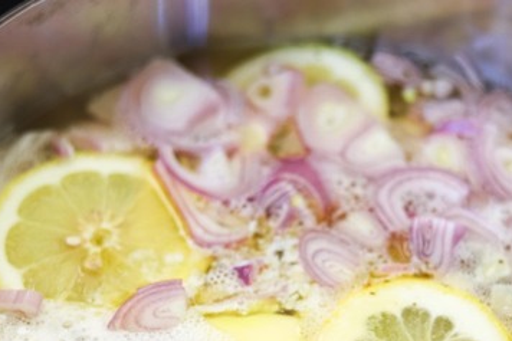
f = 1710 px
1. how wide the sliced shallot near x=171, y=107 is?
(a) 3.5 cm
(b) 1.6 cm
(a)
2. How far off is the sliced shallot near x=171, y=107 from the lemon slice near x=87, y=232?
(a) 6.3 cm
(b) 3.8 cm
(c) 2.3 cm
(a)
